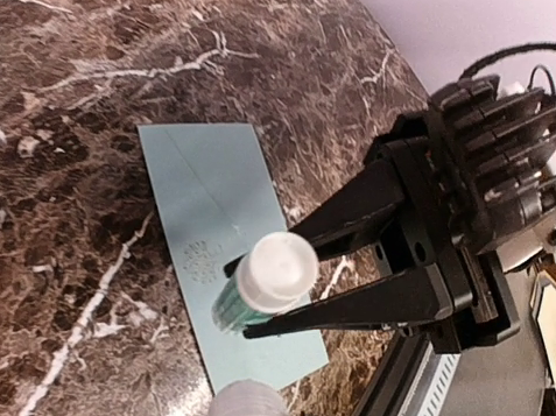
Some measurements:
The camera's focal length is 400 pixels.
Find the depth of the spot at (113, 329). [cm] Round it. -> around 23 centimetres
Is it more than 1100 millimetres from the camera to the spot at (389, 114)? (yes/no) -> no
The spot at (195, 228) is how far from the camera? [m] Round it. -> around 0.28 metres
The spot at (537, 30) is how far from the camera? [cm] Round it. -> around 55 centimetres
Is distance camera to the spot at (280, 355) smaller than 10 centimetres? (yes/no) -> no
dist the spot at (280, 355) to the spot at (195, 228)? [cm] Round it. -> around 12 centimetres
